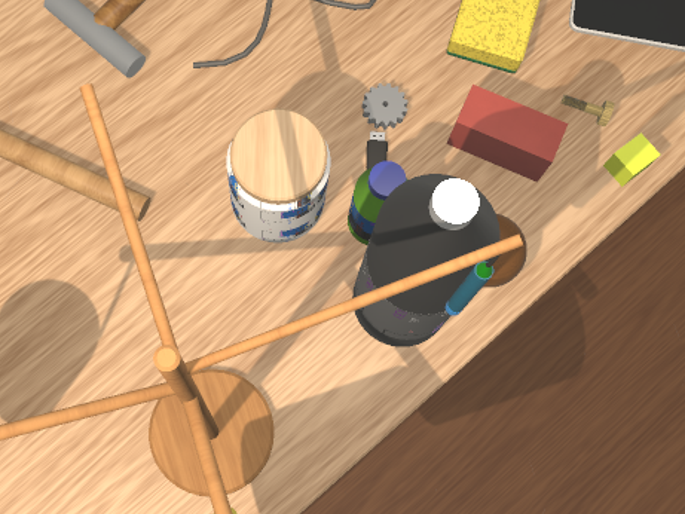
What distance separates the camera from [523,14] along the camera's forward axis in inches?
41.39

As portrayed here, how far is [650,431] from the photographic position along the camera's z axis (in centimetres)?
165.3

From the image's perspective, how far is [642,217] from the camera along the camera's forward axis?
1.732 meters

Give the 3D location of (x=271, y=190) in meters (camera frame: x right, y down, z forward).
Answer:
(-0.058, -0.054, 0.892)

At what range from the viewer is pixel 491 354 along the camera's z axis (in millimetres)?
1666

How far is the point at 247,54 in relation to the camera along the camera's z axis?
1.055 meters

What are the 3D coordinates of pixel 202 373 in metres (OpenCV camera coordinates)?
(-0.123, 0.103, 0.970)

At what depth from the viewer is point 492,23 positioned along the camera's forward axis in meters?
1.047

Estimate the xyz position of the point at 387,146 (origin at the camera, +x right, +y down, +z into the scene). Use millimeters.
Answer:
(42, -104, 1038)

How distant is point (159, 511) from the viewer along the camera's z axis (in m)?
0.953

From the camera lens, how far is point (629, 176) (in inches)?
40.35

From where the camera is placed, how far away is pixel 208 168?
1030mm
